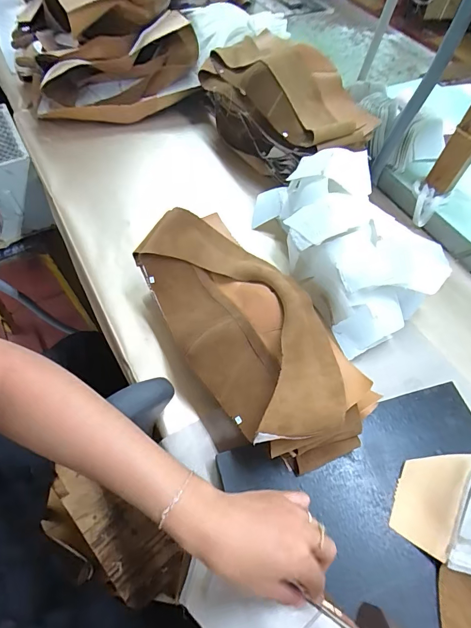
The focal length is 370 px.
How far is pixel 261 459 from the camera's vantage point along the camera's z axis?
15.69 inches

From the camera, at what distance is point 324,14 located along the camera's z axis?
1.066 m

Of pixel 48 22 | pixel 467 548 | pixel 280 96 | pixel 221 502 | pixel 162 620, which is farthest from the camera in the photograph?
pixel 48 22

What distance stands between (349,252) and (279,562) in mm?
328

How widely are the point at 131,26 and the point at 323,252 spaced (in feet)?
2.123

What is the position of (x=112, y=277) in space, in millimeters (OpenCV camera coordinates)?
(-173, -51, 524)

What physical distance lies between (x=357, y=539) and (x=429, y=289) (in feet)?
0.962

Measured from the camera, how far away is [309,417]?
344 mm

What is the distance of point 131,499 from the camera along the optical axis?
0.296 m

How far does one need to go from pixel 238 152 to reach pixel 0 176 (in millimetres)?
424

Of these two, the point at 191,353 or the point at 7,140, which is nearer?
the point at 191,353

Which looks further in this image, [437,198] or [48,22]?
[48,22]

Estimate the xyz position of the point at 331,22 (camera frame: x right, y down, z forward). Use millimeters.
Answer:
(272, -829, 1061)

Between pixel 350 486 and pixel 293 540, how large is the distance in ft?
0.414

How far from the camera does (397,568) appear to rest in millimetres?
354

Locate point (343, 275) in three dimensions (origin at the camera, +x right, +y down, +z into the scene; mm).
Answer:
(131, -46, 450)

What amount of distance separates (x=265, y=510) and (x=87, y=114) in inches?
28.31

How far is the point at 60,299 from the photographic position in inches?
48.61

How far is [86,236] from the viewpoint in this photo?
591 millimetres

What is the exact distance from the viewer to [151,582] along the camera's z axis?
52.6cm

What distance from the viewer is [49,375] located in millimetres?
317

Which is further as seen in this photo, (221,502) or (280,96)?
(280,96)

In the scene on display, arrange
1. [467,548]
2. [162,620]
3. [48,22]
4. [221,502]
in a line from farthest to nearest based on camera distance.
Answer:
[48,22]
[162,620]
[467,548]
[221,502]
